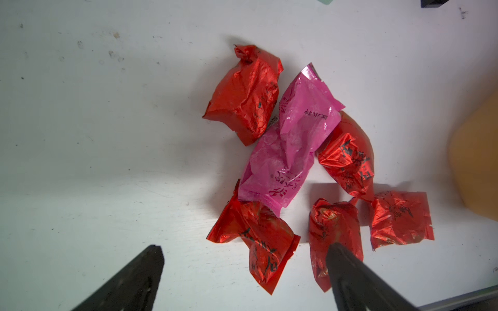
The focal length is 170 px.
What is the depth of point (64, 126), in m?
0.140
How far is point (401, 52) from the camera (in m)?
0.216
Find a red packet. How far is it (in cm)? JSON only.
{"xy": [241, 106], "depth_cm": 14.2}
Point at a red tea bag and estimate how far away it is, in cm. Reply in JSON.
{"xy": [248, 220], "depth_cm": 14.5}
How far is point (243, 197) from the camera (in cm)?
15.1
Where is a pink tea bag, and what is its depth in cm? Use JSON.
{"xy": [282, 158], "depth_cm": 15.0}
